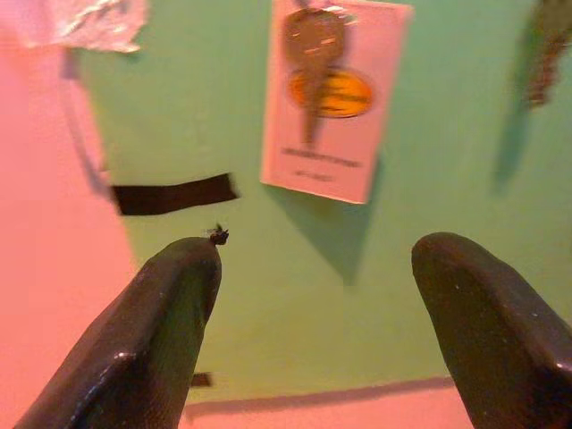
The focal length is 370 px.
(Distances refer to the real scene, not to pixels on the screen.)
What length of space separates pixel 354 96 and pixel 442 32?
2.05 inches

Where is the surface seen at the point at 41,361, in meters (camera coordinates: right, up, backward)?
(-0.165, -0.100, -0.242)

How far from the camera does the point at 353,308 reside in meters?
0.243

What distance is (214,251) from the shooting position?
0.314ft

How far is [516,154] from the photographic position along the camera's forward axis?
199 mm

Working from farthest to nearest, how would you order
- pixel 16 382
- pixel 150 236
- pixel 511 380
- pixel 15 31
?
1. pixel 16 382
2. pixel 150 236
3. pixel 15 31
4. pixel 511 380

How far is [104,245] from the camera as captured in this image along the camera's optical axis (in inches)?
7.89

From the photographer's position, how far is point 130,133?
0.168 m

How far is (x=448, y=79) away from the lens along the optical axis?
0.173 m

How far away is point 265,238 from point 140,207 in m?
0.068

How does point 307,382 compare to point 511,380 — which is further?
point 307,382

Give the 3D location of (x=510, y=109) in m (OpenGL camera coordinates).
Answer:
(0.113, 0.052, -0.185)

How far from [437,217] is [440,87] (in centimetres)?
7.6

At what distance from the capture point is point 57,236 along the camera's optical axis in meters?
0.195

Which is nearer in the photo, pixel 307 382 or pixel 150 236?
pixel 150 236

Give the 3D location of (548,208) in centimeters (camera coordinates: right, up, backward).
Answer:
(15.9, 0.2, -22.1)

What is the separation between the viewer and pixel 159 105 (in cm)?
16.3

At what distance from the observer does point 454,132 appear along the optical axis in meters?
0.188

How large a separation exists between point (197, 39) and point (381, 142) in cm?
9.8

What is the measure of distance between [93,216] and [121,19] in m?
0.099

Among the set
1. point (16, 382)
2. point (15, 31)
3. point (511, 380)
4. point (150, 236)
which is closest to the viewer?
point (511, 380)

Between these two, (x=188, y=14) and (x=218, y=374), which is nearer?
(x=188, y=14)

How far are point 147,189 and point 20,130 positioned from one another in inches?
2.35
